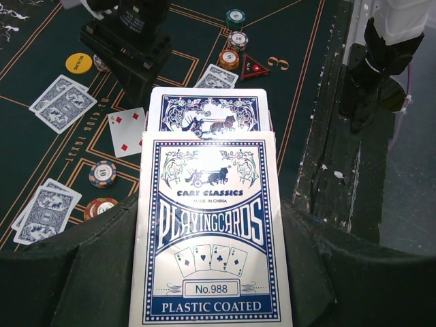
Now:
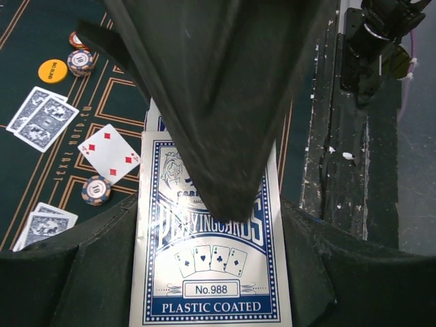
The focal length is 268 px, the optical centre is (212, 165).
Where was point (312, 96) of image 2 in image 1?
[312, 116]
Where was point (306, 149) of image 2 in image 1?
[301, 163]
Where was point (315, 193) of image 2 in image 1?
[305, 205]
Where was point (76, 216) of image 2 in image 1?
[80, 195]
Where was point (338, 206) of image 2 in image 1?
[325, 219]
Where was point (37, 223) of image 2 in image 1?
[43, 196]
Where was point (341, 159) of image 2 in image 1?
[332, 176]
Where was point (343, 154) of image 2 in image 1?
[335, 172]
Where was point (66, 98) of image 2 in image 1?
[87, 88]
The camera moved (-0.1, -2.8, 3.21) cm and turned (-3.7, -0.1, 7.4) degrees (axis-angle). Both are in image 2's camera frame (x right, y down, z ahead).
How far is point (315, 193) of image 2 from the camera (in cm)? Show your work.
In image 1: (305, 205)
Lens distortion: small
With the camera's turn undone = (305, 205) rotated by (3.7, 0.1, -7.4) degrees = (308, 175)
Parallax in y = 175 - 193 = -18 px
Pixels from centre = 175 - 165 = 10 px
Depth = (focal length * move down - pixels from centre * move ahead) / parallax = (268 * (-2.8) - 10 * 3.21) / (-18) = (-750.4 - 32.1) / (-18) = -782.5 / (-18) = 43.5 cm
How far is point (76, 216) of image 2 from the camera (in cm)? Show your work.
In image 1: (80, 195)
Lens distortion: small
With the camera's turn undone = (80, 195) rotated by (3.7, 0.1, -7.4) degrees = (85, 194)
Parallax in y = 194 - 216 = -22 px
Pixels from centre = 194 - 165 = 29 px
Depth = (focal length * move down - pixels from centre * move ahead) / parallax = (268 * (-2.8) - 29 * 3.21) / (-22) = (-750.4 - 93.09) / (-22) = -843.49 / (-22) = 38.3 cm
